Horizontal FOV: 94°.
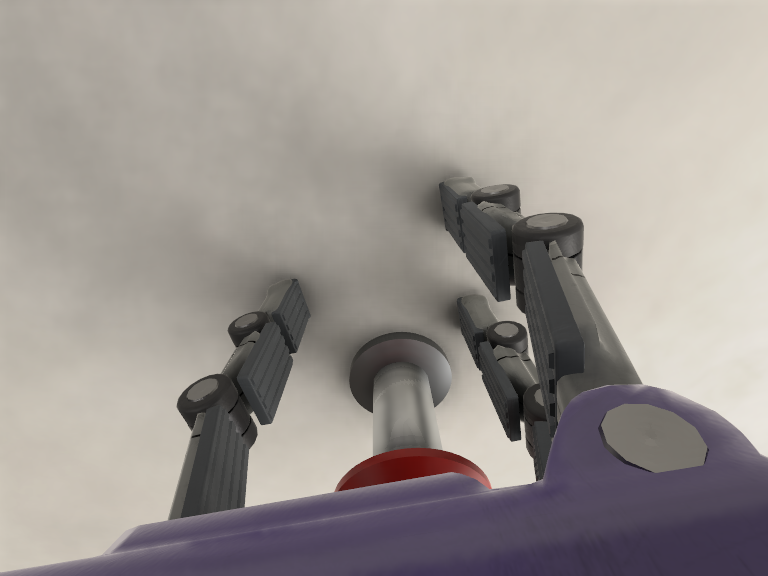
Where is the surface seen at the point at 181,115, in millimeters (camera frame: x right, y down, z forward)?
(-74, -63, 132)

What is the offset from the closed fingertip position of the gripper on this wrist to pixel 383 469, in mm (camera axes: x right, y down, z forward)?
(3, 51, -35)

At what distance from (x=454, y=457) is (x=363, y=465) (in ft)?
0.095

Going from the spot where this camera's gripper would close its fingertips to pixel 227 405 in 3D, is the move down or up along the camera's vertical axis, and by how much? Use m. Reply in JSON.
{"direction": "down", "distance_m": 0.027}

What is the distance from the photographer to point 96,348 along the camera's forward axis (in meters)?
0.176

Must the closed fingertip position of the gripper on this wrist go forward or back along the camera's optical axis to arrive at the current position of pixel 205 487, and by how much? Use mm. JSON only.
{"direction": "back", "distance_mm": 74}

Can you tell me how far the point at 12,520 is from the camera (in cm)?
23.4

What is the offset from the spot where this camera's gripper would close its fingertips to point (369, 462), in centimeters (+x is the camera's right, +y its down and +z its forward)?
(-0.2, 5.0, -3.3)

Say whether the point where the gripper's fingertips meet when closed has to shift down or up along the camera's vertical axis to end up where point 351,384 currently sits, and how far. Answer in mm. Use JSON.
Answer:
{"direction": "down", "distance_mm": 44}

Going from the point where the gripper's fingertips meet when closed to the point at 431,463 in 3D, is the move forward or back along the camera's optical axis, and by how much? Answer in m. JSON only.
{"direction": "back", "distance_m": 0.036}

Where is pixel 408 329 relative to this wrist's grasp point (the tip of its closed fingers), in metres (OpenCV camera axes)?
(0.015, 0.015, 0.029)

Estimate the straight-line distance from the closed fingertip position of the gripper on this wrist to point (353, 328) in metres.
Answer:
0.034

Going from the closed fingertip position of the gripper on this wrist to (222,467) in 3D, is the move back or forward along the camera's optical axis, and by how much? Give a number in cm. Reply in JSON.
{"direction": "back", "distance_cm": 6.3}

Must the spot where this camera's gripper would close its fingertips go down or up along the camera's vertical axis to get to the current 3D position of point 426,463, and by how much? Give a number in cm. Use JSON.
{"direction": "down", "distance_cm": 4.9}

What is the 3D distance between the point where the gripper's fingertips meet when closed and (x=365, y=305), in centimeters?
2.3

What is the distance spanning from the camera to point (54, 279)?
0.523ft

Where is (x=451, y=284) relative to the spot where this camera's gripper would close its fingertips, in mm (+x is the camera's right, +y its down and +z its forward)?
(34, -7, 19)

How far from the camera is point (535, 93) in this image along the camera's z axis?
13.2 cm
